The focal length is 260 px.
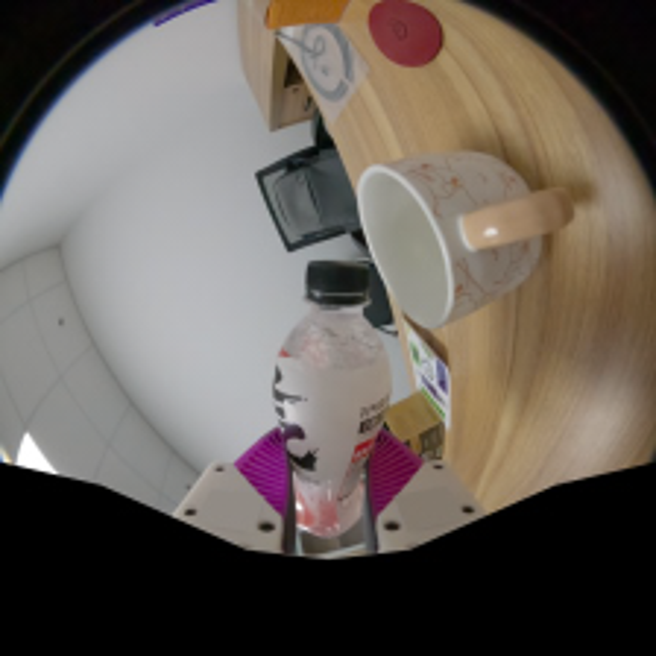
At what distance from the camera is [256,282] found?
1456mm

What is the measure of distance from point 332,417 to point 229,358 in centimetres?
166.0

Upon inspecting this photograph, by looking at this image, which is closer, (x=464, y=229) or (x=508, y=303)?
(x=464, y=229)

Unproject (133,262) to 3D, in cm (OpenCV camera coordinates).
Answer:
(-125.2, -41.7, 123.9)

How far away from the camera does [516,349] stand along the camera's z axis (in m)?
0.167

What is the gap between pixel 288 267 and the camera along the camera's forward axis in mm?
1456

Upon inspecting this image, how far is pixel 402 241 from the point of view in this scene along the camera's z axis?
15.6cm

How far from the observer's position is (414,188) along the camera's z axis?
0.263 ft

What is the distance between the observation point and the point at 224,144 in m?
1.094

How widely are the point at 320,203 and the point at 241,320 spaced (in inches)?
36.79

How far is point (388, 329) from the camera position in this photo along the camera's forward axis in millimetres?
1502

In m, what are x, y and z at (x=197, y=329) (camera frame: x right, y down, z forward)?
(-0.839, 0.015, 1.497)

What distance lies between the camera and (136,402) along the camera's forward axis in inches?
63.85

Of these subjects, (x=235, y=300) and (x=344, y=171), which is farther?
(x=235, y=300)

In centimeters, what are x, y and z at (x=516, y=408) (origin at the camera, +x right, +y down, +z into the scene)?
(17.9, 7.8, 18.4)

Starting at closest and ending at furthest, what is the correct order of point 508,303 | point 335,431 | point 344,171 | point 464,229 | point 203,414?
point 464,229, point 335,431, point 508,303, point 344,171, point 203,414

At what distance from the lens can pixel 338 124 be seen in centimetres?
28.5

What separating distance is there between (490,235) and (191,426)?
2.243 meters

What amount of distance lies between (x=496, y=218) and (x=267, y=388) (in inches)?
71.15

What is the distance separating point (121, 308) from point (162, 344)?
0.415 m

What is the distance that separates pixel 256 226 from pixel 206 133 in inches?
28.31

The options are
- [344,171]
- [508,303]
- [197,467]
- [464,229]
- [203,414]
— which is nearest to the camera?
[464,229]
